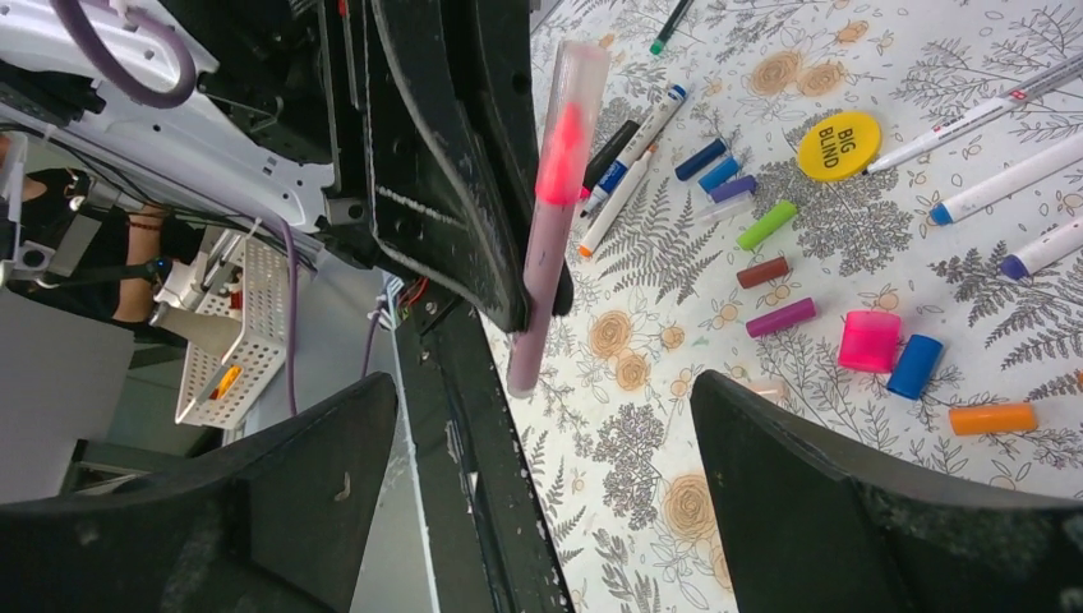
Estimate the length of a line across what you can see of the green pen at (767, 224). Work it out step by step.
Physical size ≈ 4.2 cm
Edge pixels: (742, 247), (793, 203)
Size in pixels = √((793 - 742)² + (247 - 203)²) = 67 px
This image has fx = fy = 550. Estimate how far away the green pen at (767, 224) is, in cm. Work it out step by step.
Distance = focal length × physical size / size in pixels = 550 × 4.2 / 67 = 34.5 cm
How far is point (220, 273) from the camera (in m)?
1.342
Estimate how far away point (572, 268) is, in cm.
49.4
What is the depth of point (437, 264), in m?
0.203
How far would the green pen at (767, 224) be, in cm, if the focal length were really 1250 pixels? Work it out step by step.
Distance = focal length × physical size / size in pixels = 1250 × 4.2 / 67 = 78.4 cm
